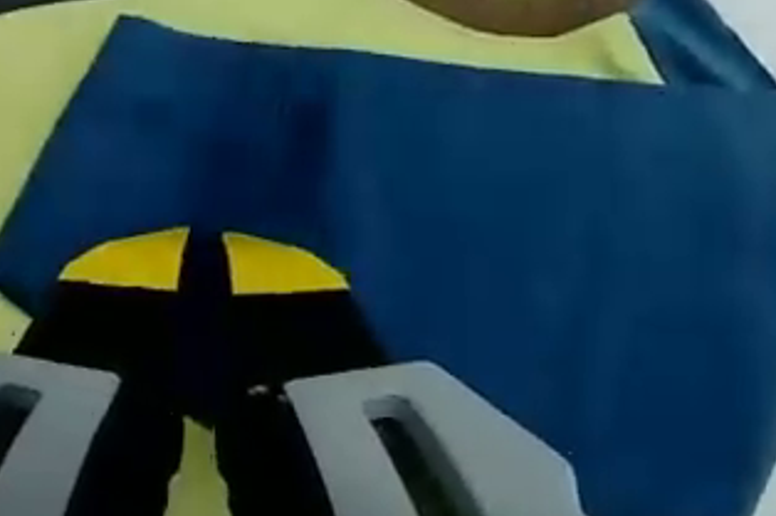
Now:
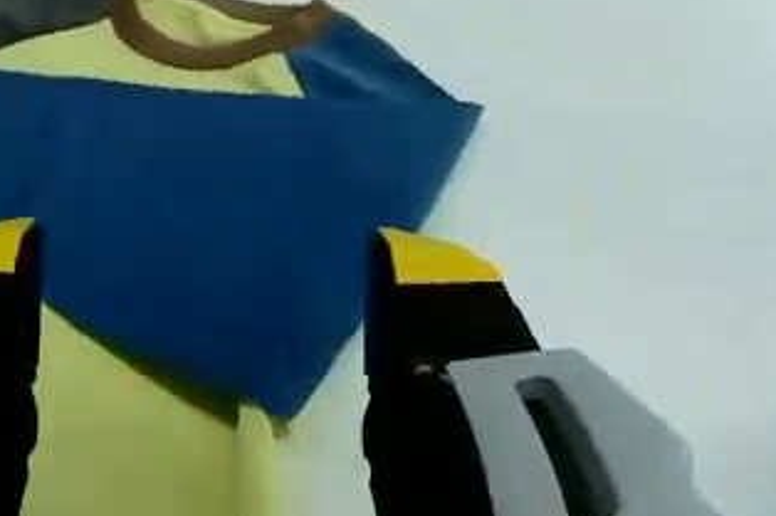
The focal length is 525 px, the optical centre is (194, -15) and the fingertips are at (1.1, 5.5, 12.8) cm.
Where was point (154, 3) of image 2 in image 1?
out of view
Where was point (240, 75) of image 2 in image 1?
[583, 48]
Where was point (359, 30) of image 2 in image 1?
out of view
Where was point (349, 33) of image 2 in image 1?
out of view
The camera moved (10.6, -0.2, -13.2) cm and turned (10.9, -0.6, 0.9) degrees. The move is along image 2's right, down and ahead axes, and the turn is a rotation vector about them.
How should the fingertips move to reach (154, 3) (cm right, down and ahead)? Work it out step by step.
Same point in image 1: out of view, so can't triangulate
Depth by eye ≈ 32.2 cm
Right of the camera = (x - centre x) * depth / focal length = (154 - 194) * 32.2 / 525 = -2.5 cm
Down from the camera = (y - centre y) * depth / focal length = (3 - (-15)) * 32.2 / 525 = 1.1 cm
From the fingertips = (right, down, depth) - fingertips = (-2.5, 1.1, 32.2) - (1.1, 5.5, 12.8) = (-3.6, -4.4, 19.4) cm
Between the fingers? no
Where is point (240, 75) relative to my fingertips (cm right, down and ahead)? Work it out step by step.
Same point in image 1: (583, 48)
Lens distortion: too large to triangulate
Depth by eye ≈ 26.0 cm
Right of the camera = (x - centre x) * depth / focal length = (240 - 194) * 26.0 / 525 = 2.3 cm
Down from the camera = (y - centre y) * depth / focal length = (75 - (-15)) * 26.0 / 525 = 4.5 cm
From the fingertips = (right, down, depth) - fingertips = (2.3, 4.5, 26.0) - (1.1, 5.5, 12.8) = (1.2, -1.0, 13.2) cm
Between the fingers? no
